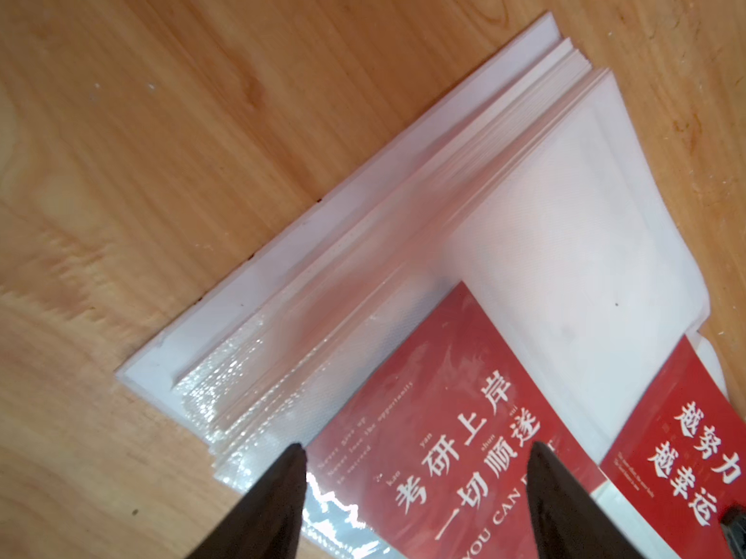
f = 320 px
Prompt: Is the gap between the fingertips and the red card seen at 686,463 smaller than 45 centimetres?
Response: yes

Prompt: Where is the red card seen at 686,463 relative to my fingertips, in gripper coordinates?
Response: right by 18.1 centimetres, down by 10.8 centimetres and forward by 7.6 centimetres

